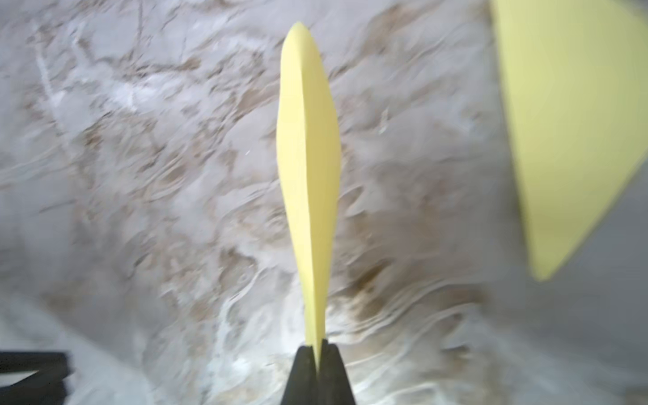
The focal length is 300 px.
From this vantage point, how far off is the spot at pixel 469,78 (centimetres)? 19.9cm
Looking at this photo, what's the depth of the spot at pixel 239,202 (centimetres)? 23.8cm
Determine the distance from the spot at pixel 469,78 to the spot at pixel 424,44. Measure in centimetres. 4.0cm
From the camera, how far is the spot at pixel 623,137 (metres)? 0.167m
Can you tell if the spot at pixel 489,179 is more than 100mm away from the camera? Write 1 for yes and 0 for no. 1
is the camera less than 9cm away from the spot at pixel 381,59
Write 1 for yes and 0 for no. 0
